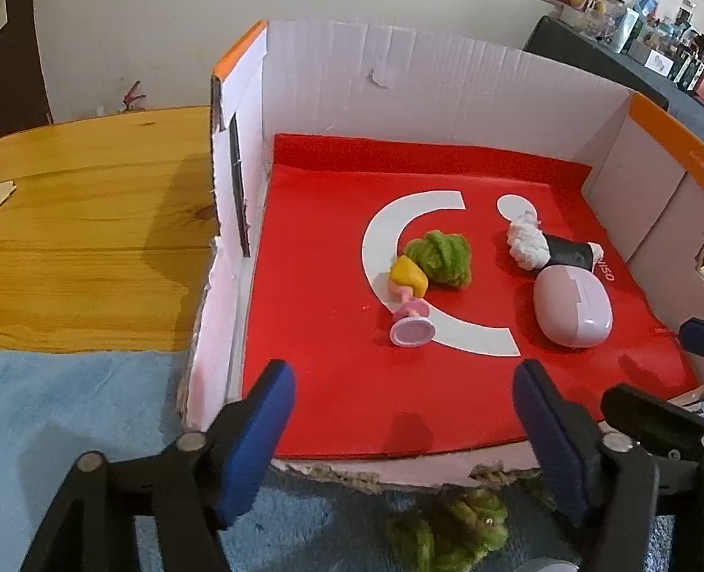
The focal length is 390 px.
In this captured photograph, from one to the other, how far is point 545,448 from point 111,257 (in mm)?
248

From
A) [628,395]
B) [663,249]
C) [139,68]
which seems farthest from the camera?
[139,68]

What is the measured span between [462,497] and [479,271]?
0.137m

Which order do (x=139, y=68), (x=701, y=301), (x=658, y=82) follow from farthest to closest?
(x=139, y=68) > (x=658, y=82) > (x=701, y=301)

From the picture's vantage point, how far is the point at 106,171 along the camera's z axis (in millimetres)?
266

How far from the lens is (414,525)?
0.116m

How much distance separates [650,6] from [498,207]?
4.819 feet

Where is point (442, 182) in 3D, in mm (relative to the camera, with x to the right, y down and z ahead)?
(66, -77, 273)

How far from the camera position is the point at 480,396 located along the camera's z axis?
0.167 m

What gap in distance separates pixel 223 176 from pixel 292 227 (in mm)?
77

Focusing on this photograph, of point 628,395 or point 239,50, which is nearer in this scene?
point 628,395

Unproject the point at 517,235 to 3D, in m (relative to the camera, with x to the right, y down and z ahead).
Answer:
(0.102, -0.031, 0.223)

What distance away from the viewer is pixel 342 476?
107mm

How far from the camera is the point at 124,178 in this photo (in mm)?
262

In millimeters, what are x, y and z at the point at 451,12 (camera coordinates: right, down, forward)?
(295, -887, 995)

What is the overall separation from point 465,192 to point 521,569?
243 mm

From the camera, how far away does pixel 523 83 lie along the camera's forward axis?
0.223 meters

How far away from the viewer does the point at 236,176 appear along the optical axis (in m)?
0.177

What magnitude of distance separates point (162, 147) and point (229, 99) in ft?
0.670

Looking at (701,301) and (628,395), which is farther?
(701,301)

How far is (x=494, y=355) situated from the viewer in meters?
0.182

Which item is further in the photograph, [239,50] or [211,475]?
[239,50]

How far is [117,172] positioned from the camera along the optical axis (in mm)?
267
